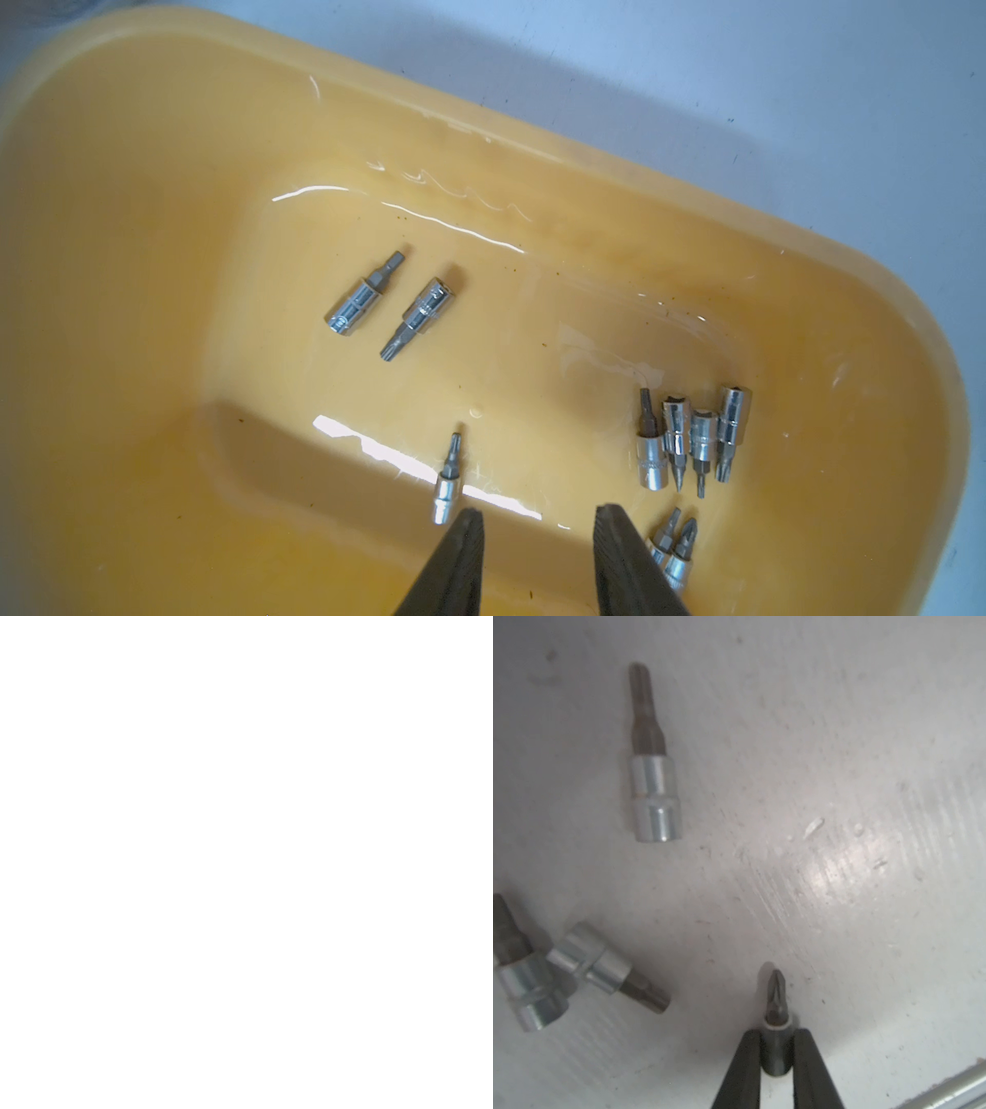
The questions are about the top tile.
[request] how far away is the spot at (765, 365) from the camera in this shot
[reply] Roughly 14.5 cm from the viewpoint.
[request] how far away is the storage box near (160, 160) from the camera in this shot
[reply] Roughly 10.8 cm from the viewpoint.
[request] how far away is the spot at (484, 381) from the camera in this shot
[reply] Roughly 14.7 cm from the viewpoint.
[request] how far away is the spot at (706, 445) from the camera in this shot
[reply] Roughly 14.2 cm from the viewpoint.
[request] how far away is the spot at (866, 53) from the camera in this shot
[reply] Roughly 14.8 cm from the viewpoint.
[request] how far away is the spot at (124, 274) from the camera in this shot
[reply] Roughly 11.6 cm from the viewpoint.
